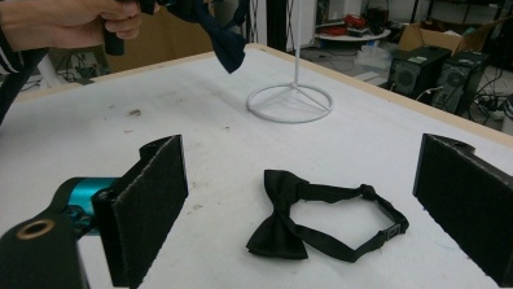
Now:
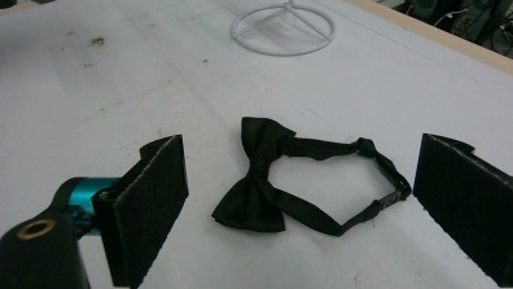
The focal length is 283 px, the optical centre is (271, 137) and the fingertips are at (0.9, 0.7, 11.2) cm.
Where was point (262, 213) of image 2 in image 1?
[287, 243]
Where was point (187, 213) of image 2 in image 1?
[223, 247]
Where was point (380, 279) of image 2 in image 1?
out of view
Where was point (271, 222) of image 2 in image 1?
[296, 250]
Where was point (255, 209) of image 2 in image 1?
[282, 240]
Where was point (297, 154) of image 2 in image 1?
[312, 198]
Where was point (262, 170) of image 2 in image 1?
[285, 209]
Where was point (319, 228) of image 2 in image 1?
[336, 255]
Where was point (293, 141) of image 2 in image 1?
[308, 187]
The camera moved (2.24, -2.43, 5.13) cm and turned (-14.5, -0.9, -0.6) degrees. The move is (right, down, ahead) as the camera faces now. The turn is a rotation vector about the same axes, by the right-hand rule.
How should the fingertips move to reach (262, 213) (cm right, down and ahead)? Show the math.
Same point in image 1: (287, 243)
Lens distortion: small
With the camera's turn undone = (287, 243) rotated by (14.5, 0.9, 0.6) degrees = (290, 167)
Disparity in y = 167 - 213 = -46 px
Pixels from centre = 167 - 137 = 30 px
Depth = (focal length · move down - pixels from centre · move ahead) / disparity = (283 · (-2.43) - 30 · 5.13) / (-46) = (-687.69 - 153.9) / (-46) = -841.59 / (-46) = 18.3 cm
Right of the camera = (x - centre x) · depth / focal length = (262 - 271) · 18.3 / 283 = -0.6 cm
Down from the camera = (y - centre y) · depth / focal length = (213 - 137) · 18.3 / 283 = 4.9 cm
Offset = (right, down, depth) - fingertips = (-0.6, 4.9, 18.3) - (0.9, 0.7, 11.2) = (-1.5, 4.2, 7.1) cm
If I closed now, would that point be between the fingertips? no
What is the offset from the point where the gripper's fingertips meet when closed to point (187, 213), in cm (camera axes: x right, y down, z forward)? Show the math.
Same point in image 1: (223, 247)
Lens distortion: small
With the camera's turn undone = (223, 247) rotated by (14.5, 0.9, 0.6) degrees = (230, 170)
Disparity in x = 230 - 187 = 43 px
Pixels from centre = 230 - 271 = -41 px
Depth = (focal length · move right - pixels from centre · move ahead) / disparity = (283 · 2.24 - (-41) · 5.13) / 43 = (633.92 - (-210.33)) / 43 = 844.25 / 43 = 19.6 cm
Right of the camera = (x - centre x) · depth / focal length = (187 - 271) · 19.6 / 283 = -5.8 cm
Down from the camera = (y - centre y) · depth / focal length = (213 - 137) · 19.6 / 283 = 5.3 cm
Offset = (right, down, depth) - fingertips = (-5.8, 5.3, 19.6) - (0.9, 0.7, 11.2) = (-6.7, 4.6, 8.4) cm
If I closed now, would that point be between the fingertips? no
